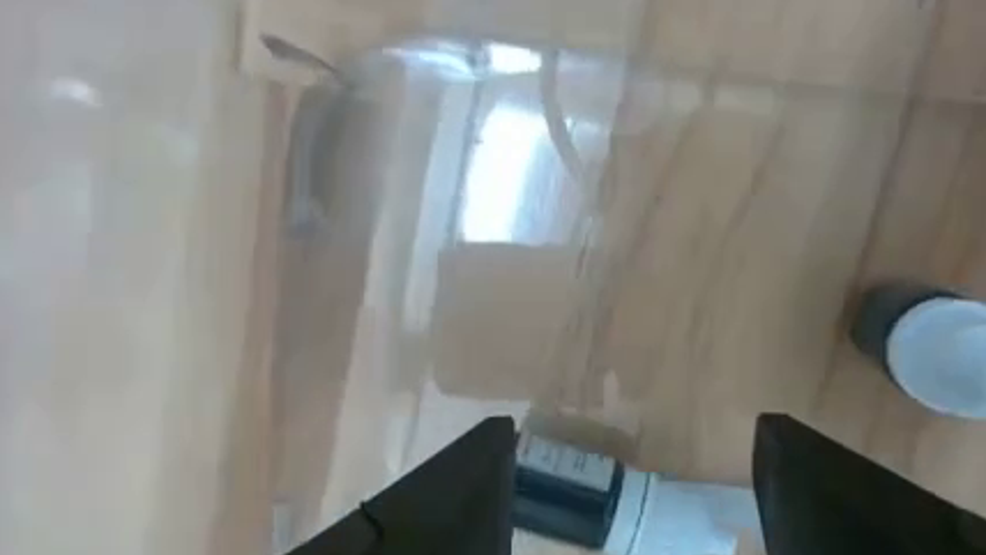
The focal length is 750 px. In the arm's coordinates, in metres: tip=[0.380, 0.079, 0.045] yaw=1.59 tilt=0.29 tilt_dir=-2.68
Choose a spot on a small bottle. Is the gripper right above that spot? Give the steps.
Small bottle: pixel (938, 337)
Spot straight below the gripper: (651, 392)
Gap right in the picture ≈ 0.045 m
Gap up in the picture ≈ 0.016 m
Picture right, in the arm's axes = (cos(yaw), sin(yaw)) = (cos(1.59), sin(1.59)) = (-0.019, 1.000)
Picture up, in the arm's axes = (-sin(yaw), cos(yaw)) = (-1.000, -0.019)
Move = gap right * picture right + gap up * picture up = 0.045 * (-0.019, 1.000) + 0.016 * (-1.000, -0.019) = (-0.017, 0.045) m
Target = tip + move = (0.380, 0.079) + (-0.017, 0.045) = (0.363, 0.124) m
Distance to move = sqrt((-0.017)^2 + 0.045^2) = 0.048 m
Lined up (within 0.02 m)? 0.048 >= 0.02, so no
